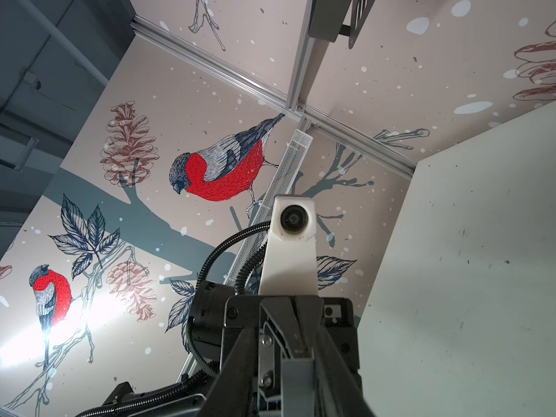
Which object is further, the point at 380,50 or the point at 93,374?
the point at 93,374

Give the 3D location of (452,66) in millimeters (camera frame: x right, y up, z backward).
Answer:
(320, 244, -417)

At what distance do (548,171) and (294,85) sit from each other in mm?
503

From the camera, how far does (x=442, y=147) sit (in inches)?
23.57

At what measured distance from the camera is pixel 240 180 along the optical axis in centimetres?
71.3

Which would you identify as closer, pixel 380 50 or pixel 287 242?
pixel 287 242

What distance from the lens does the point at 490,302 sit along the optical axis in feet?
1.07

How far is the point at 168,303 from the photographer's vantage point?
0.66 m

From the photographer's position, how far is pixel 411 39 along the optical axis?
41.2cm

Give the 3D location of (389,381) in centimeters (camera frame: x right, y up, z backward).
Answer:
(21.2, -30.7, -44.3)

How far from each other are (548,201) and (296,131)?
480mm

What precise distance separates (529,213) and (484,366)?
20.8cm

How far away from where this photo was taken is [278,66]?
62.2cm

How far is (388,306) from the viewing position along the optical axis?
1.753 feet

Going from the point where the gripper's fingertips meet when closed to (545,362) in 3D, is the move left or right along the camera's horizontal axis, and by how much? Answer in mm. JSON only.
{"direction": "right", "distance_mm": 289}

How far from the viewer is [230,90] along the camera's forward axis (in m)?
0.73

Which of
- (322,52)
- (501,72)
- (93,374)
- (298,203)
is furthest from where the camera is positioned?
(93,374)

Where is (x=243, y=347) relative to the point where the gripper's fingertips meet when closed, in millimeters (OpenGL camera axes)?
(-13, 4, 14)

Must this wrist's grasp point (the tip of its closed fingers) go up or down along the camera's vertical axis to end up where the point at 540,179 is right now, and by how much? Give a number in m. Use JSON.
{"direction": "up", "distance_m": 0.089}

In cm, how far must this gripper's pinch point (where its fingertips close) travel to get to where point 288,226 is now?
9.5

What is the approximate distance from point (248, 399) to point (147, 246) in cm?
69.6

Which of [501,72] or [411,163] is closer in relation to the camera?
[501,72]

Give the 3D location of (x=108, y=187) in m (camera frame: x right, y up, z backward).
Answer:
(-0.486, 0.056, -0.683)

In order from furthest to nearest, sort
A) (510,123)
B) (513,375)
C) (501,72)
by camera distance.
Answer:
(510,123), (501,72), (513,375)

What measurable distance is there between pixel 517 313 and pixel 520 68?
1.171 ft

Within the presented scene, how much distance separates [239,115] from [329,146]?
0.982 ft

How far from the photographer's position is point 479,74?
1.330 feet
